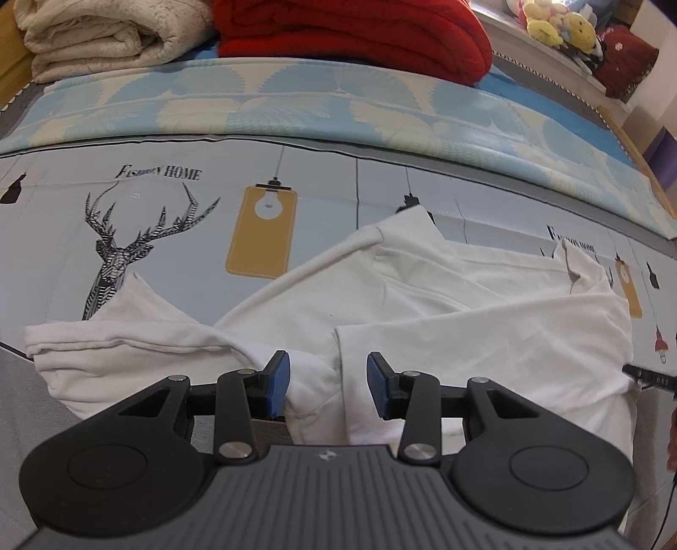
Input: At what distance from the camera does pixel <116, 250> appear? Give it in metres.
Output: 0.286
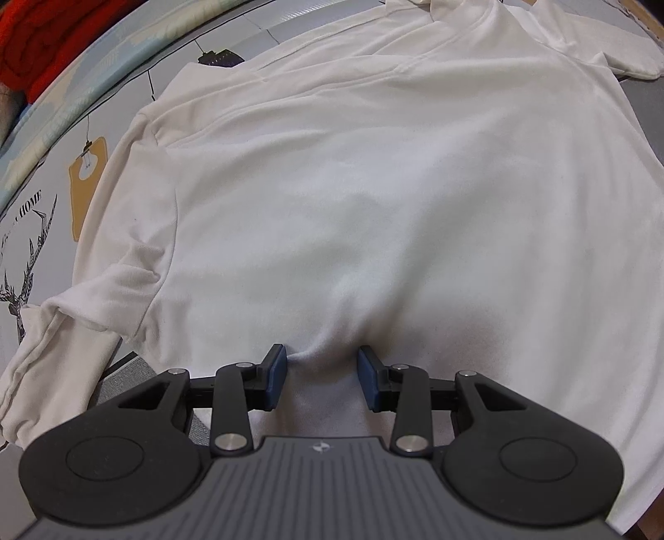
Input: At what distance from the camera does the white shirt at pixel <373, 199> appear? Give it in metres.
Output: 0.181
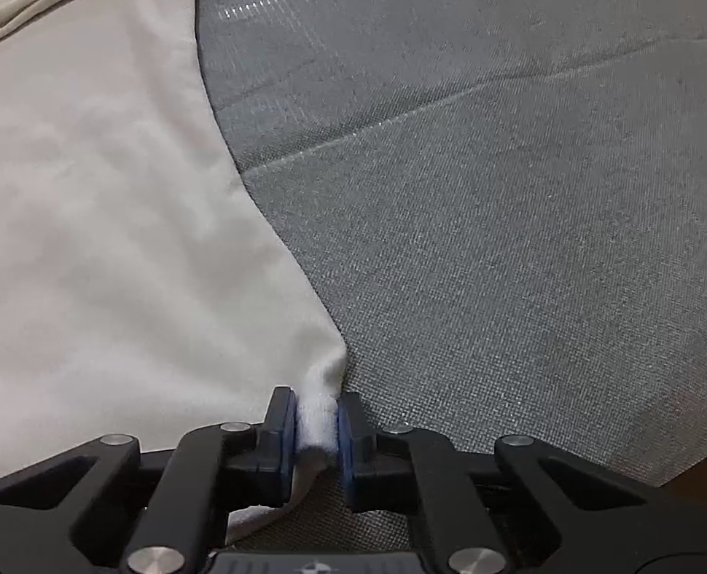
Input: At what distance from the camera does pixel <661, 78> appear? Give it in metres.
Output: 0.241
